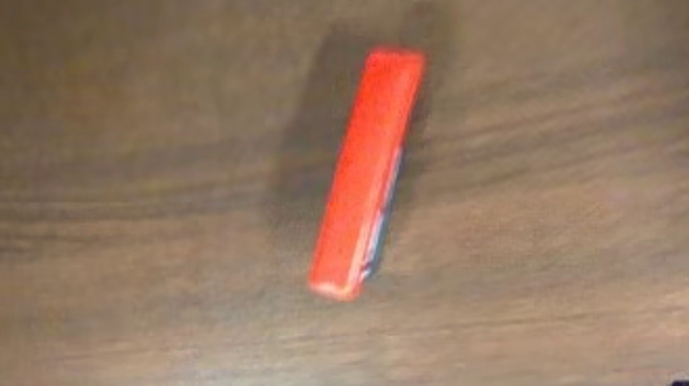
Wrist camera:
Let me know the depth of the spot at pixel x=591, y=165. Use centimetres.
Approximately 28.4 centimetres.

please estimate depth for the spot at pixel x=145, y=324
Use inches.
Depth: 13.6 inches.

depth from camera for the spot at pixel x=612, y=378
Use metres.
Around 0.286 metres.

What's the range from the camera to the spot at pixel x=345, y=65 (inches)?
Roughly 12.2 inches.

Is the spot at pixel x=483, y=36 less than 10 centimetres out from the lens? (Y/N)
N

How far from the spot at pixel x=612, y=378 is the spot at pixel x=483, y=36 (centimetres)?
I'd say 15.5 centimetres.

